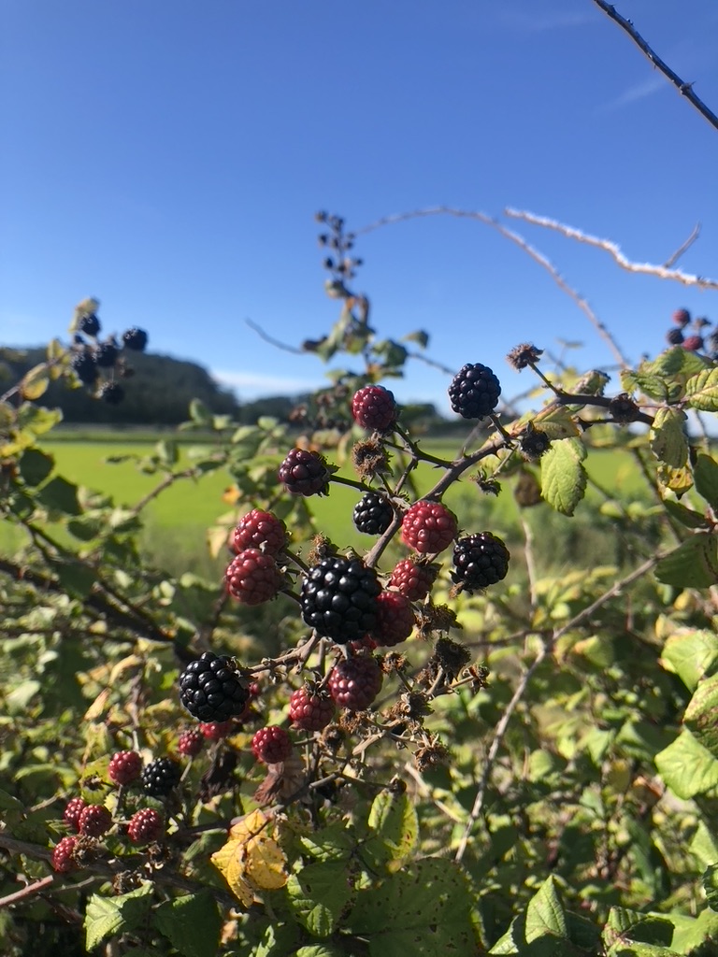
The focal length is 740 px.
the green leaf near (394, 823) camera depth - 8.3 inches.
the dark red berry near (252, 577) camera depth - 7.5 inches.
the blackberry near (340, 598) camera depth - 6.8 inches.
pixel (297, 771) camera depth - 8.4 inches.
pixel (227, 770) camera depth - 9.9 inches.
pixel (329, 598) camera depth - 6.9 inches.
